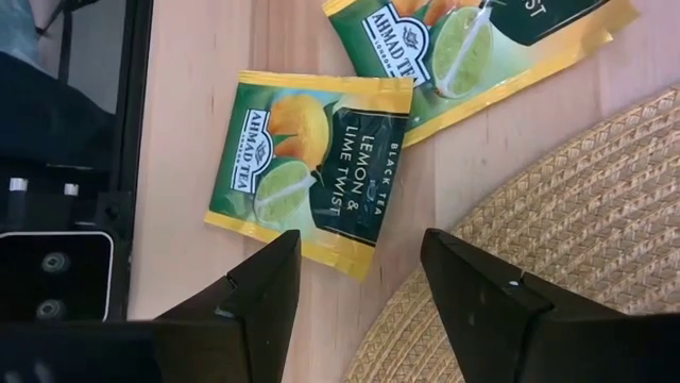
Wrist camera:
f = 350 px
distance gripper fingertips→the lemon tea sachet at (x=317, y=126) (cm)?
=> Approximately 4.8 cm
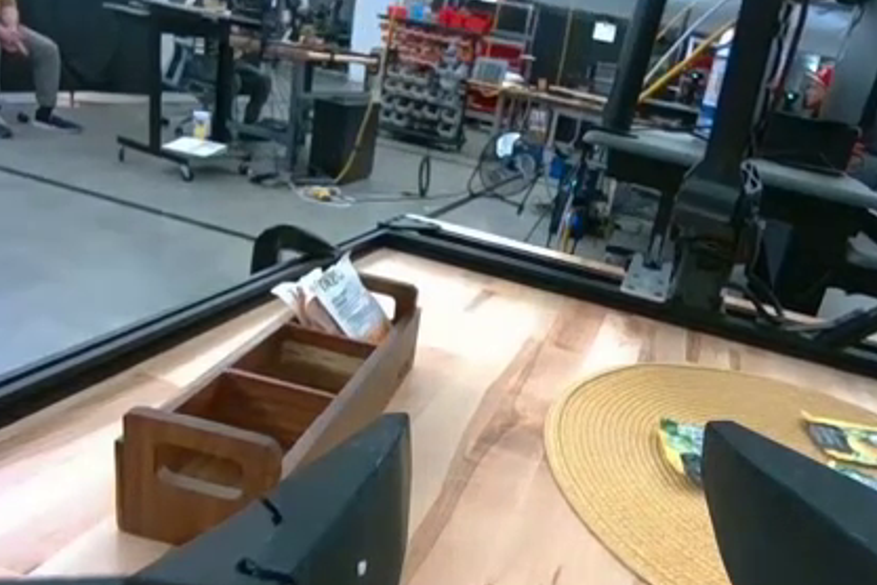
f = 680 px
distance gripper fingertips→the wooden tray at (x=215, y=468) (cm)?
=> Approximately 29.0 cm
